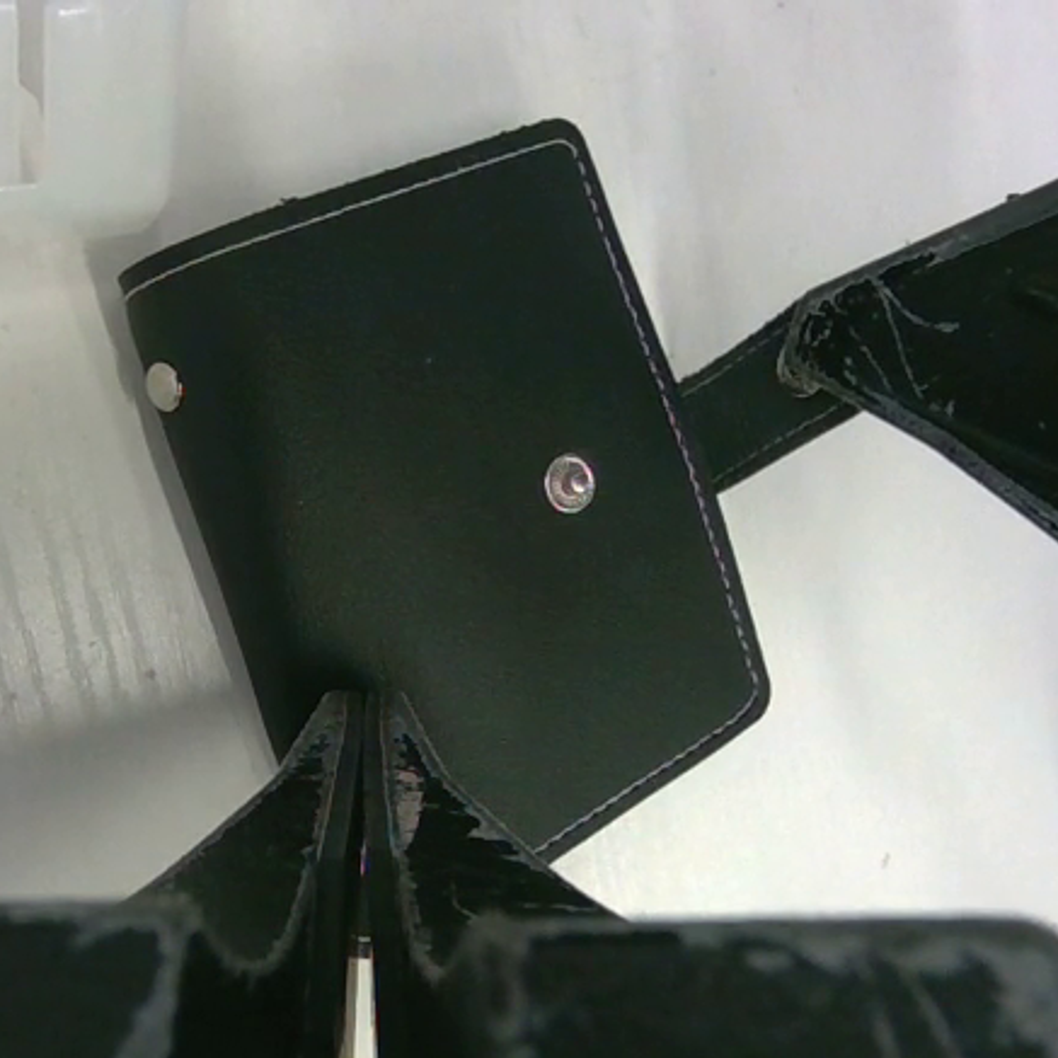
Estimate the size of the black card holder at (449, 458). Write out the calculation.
Real size: about 10.6 cm
Opposite edges: (363, 180), (589, 837)
Apparent size = sqrt((589 - 363)^2 + (837 - 180)^2) = 695 px
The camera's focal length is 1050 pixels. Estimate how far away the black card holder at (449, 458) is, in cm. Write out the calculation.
Depth = focal length * real size / apparent size = 1050 * 10.6 / 695 = 16.0 cm
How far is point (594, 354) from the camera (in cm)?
16.3
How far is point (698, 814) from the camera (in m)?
0.20
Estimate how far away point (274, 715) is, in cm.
15.0
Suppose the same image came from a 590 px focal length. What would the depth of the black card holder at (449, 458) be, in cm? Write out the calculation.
Depth = focal length * real size / apparent size = 590 * 10.6 / 695 = 9.0 cm
